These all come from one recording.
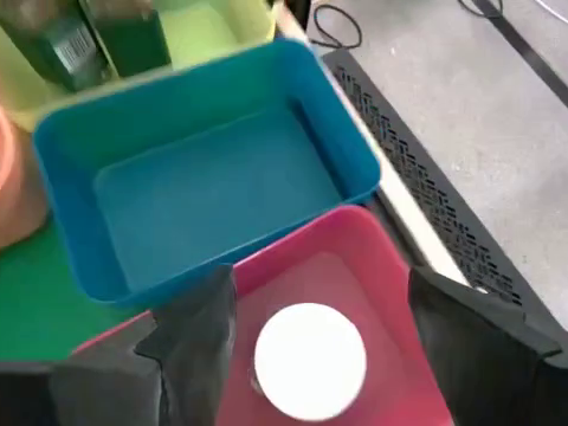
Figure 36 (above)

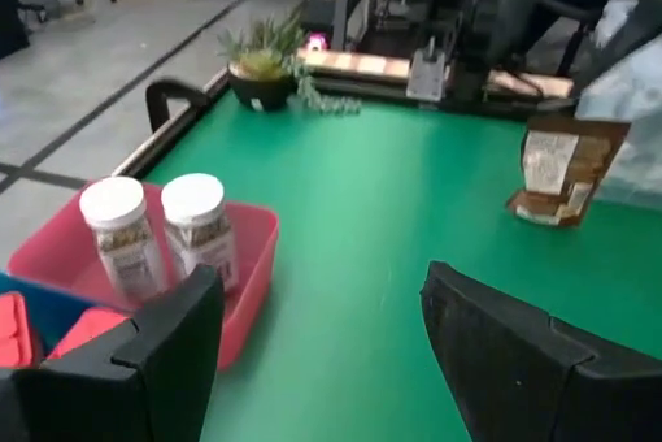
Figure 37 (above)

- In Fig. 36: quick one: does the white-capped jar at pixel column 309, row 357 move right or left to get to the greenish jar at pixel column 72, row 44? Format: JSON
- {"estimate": "left"}
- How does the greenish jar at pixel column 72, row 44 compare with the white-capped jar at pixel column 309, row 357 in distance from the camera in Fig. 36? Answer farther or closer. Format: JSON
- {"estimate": "farther"}
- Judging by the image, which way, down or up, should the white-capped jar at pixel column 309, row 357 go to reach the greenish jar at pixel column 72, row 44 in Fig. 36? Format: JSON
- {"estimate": "up"}
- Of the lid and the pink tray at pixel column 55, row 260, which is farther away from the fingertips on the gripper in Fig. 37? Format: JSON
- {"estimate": "pink tray"}
